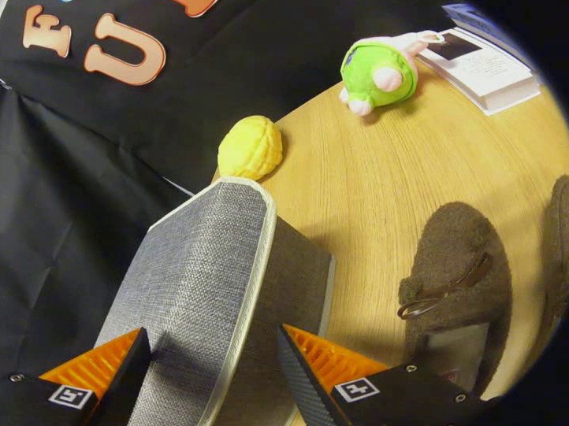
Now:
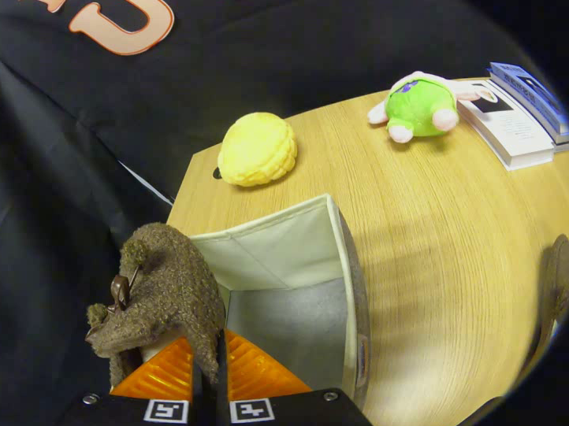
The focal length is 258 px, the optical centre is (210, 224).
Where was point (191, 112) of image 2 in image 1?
[210, 124]
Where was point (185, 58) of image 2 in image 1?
[188, 79]
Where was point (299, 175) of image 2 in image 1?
[285, 167]
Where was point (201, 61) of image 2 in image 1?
[202, 79]
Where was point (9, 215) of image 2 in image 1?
[71, 229]
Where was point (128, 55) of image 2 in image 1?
[143, 84]
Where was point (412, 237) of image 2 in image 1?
[369, 209]
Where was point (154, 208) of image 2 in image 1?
hidden
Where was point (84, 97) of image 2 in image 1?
[120, 125]
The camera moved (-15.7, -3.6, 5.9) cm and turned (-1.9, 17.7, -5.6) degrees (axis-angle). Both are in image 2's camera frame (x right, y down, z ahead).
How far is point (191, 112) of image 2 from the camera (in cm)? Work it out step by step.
Match in image 1: (210, 124)
Lens distortion: too large to triangulate
Estimated depth ≈ 75.0 cm
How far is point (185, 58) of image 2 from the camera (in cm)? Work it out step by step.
Match in image 1: (188, 79)
Lens distortion: too large to triangulate
Estimated depth ≈ 58.8 cm
